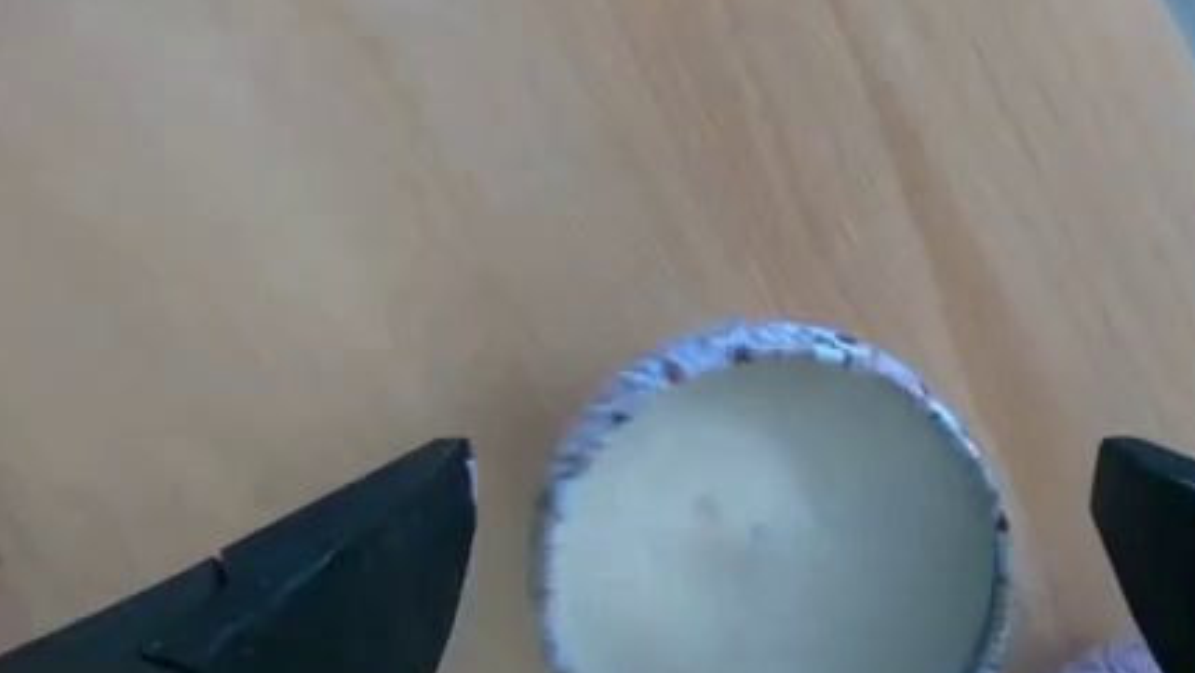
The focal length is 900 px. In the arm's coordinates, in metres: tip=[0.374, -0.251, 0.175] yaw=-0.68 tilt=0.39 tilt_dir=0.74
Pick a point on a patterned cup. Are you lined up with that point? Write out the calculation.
Patterned cup: pixel (777, 534)
Spot straight below the gripper: (801, 466)
Gap right in the picture: about -0.003 m
Gap up in the picture: about -0.009 m
Picture right, in the arm's axes = (cos(yaw), sin(yaw)) = (cos(-0.68), sin(-0.68)) = (0.778, -0.629)
Picture up, in the arm's axes = (-sin(yaw), cos(yaw)) = (0.629, 0.778)
Move = gap right * picture right + gap up * picture up = -0.003 * (0.778, -0.629) + (-0.009) * (0.629, 0.778) = (-0.008, -0.005) m
Target = tip + move = (0.374, -0.251) + (-0.008, -0.005) = (0.366, -0.256) m
Length of the move = sqrt((-0.008)^2 + (-0.005)^2) = 0.009 m
Lined up (within 0.02 m)? 0.009 < 0.02, so yes
